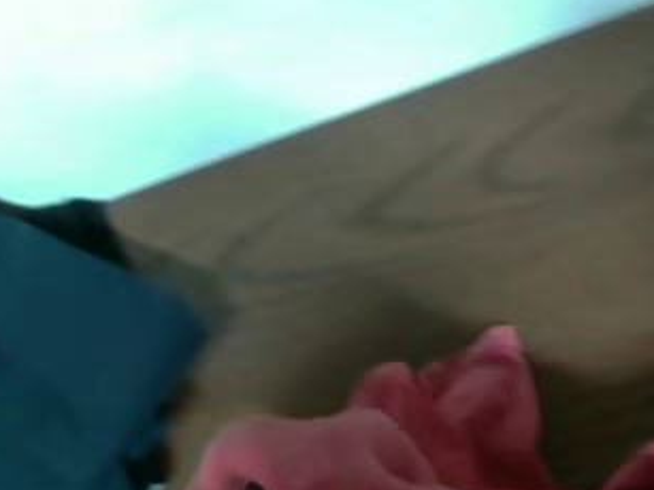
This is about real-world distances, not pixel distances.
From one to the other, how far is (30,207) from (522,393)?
39.4 centimetres

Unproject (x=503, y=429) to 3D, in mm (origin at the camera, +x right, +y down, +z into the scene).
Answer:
(99, 103, 388)

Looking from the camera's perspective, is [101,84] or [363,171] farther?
[363,171]

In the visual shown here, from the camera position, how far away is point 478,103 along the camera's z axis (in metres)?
0.548

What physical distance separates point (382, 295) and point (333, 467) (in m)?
0.388

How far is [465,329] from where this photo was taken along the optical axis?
1.481 ft

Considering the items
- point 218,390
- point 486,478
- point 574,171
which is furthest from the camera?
point 574,171

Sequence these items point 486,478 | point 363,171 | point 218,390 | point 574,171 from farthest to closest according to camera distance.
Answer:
point 363,171 > point 574,171 > point 218,390 > point 486,478

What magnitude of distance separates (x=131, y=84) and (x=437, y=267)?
249 millimetres

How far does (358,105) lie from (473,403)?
0.273m

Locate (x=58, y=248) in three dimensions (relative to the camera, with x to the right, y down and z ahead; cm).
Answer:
(-16.9, 0.2, 42.9)

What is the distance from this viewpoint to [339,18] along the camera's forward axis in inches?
19.32

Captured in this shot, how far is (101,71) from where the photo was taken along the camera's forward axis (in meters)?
0.468

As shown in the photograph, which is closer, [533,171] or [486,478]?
[486,478]

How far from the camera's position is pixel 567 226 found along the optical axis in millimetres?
477

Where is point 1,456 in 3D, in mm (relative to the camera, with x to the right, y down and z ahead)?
(-173, 112, 356)

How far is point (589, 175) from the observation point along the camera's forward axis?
0.494 meters

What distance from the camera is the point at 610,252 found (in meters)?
0.461

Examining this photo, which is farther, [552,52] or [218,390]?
[552,52]

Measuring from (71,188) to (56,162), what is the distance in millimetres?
32

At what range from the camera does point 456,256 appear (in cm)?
48.1

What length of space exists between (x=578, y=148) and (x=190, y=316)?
0.996ft

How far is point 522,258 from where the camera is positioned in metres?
0.471
